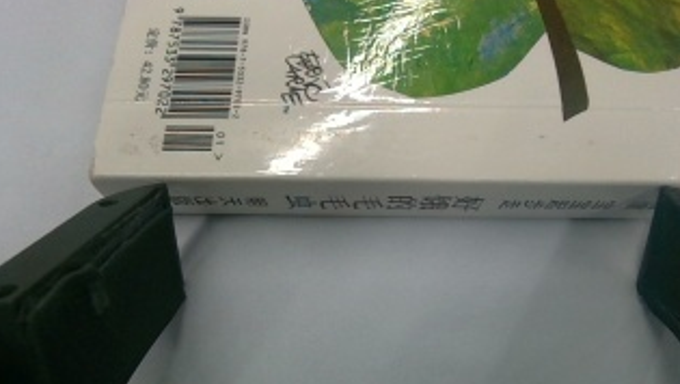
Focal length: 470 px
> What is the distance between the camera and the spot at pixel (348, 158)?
8.5 cm, roughly.
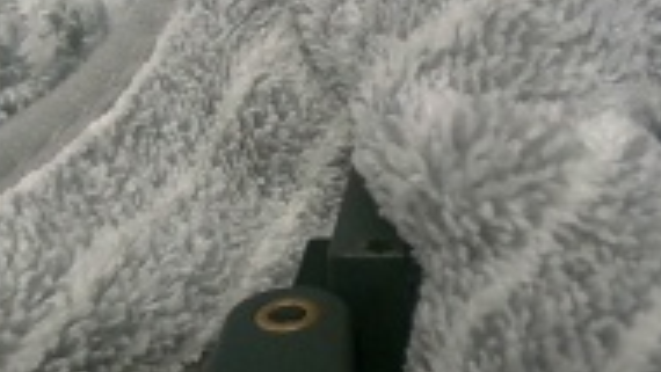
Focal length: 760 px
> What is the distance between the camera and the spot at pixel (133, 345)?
10.1 cm, roughly.
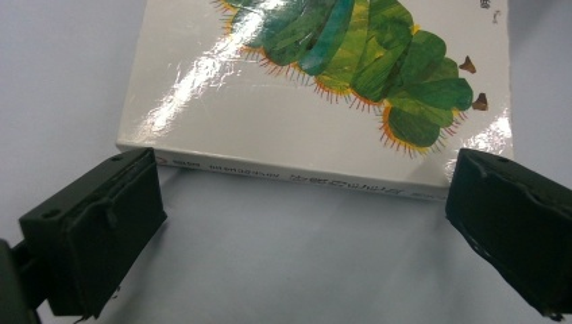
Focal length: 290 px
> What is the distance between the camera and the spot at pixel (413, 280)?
9.8 cm, roughly.
